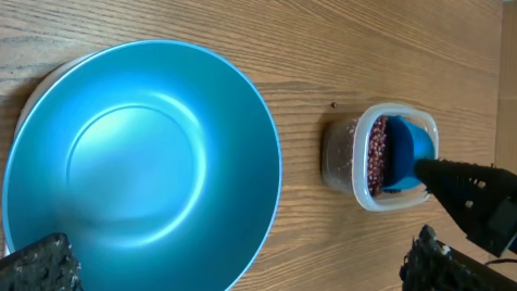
Q: How far does the arm still need to advance before the fingertips are even with the small blue scoop near (412, 148) (cm)?
A: 27.0 cm
Q: How far does the arm still need to advance before the fingertips are even with the round blue bowl near (143, 172) (cm)?
A: 15.1 cm
Q: Estimate how far the small blue scoop near (412, 148) sits to the left or right of the gripper tips. Report lengths in cm.
A: Right: 18.2 cm
